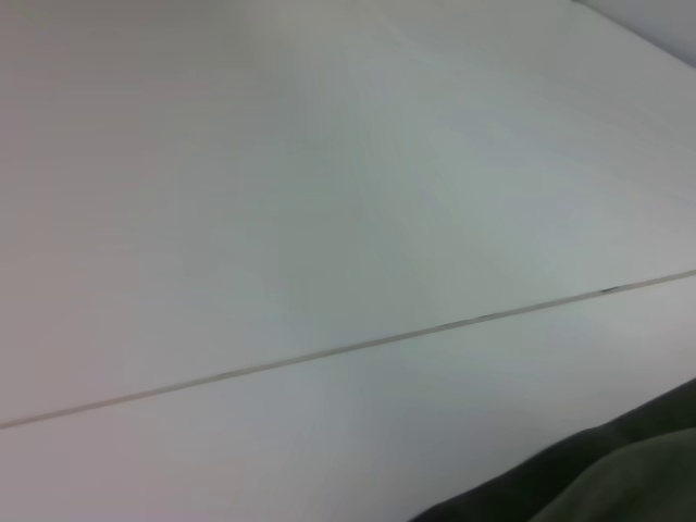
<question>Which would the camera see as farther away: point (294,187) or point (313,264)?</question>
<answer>Point (294,187).</answer>
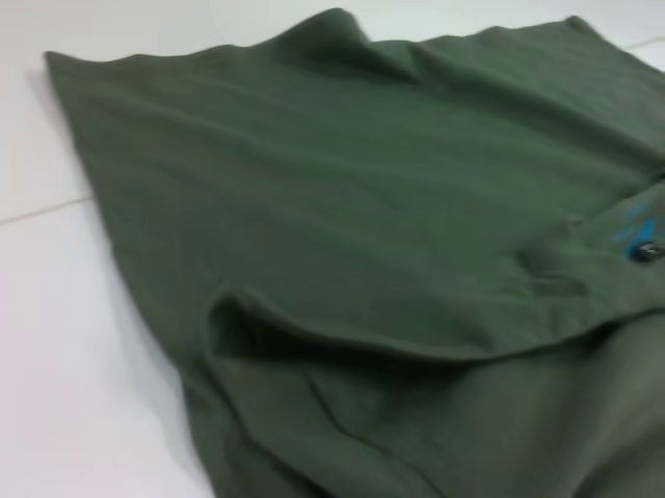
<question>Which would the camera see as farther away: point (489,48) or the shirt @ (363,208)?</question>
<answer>Point (489,48).</answer>
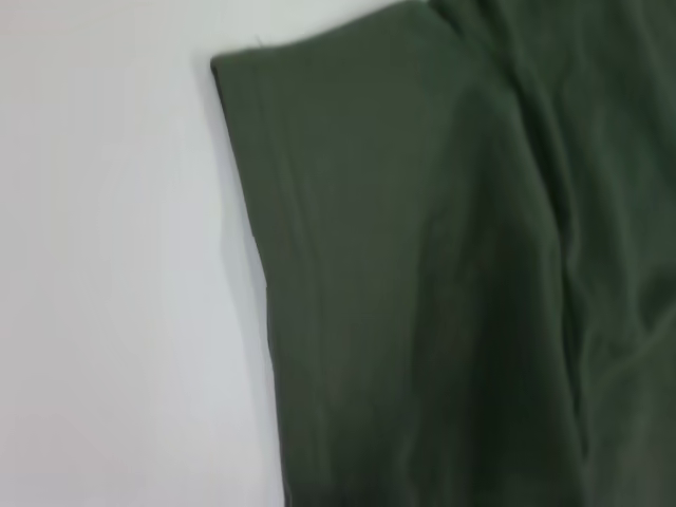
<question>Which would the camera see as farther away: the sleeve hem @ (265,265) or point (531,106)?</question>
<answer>Point (531,106).</answer>
